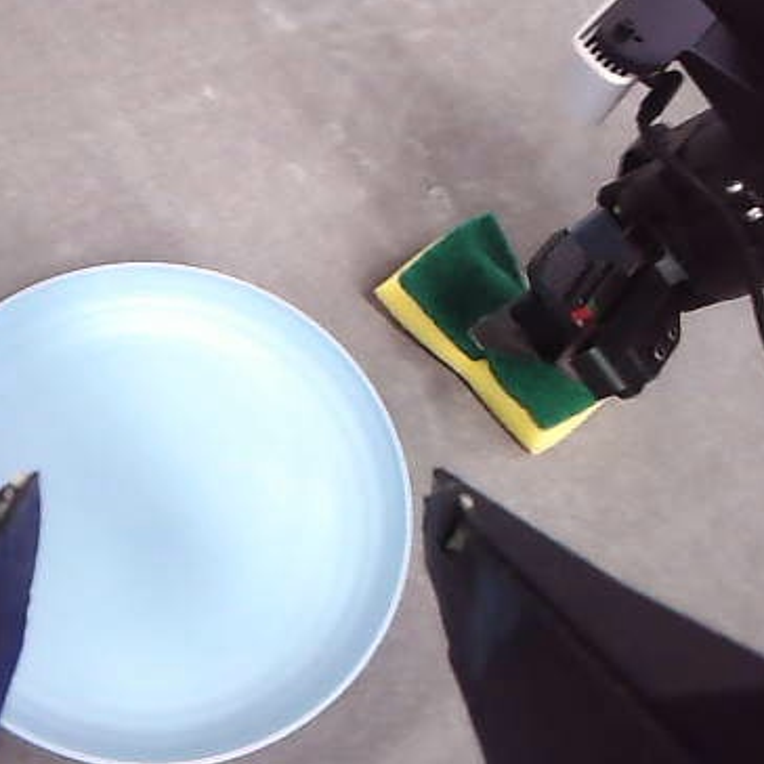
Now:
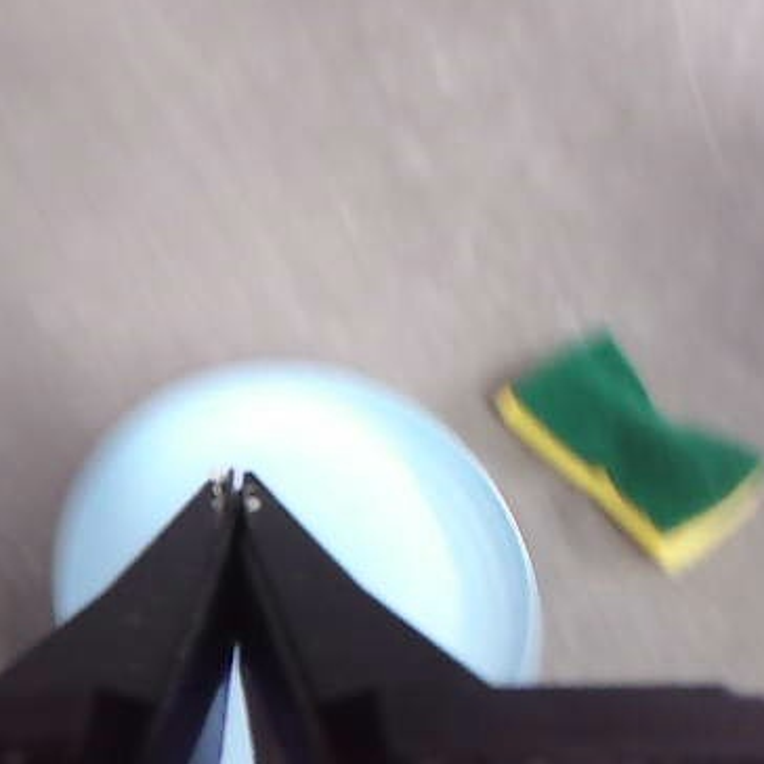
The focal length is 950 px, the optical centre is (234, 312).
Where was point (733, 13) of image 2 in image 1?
out of view
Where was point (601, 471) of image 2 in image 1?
[476, 360]
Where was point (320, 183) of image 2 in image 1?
[180, 53]
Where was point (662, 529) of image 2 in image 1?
[535, 417]
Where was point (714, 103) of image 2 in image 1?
out of view
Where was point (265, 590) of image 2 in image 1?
on the gripper
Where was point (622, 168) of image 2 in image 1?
[495, 39]
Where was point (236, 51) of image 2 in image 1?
out of view
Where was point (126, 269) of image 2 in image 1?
out of view
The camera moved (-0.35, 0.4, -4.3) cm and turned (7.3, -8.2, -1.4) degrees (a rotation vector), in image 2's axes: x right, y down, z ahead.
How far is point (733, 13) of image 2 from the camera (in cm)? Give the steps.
In image 1: out of view, so can't triangulate
Depth by eye ≈ 74.7 cm
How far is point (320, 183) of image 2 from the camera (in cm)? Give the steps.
In image 1: (180, 53)
Lens distortion: small
With the camera's turn undone = (180, 53) rotated by (-7.3, 8.2, 1.4) degrees = (321, 179)
Shift in y = 179 - 183 = -4 px, too small to triangulate
Depth by eye ≈ 60.5 cm
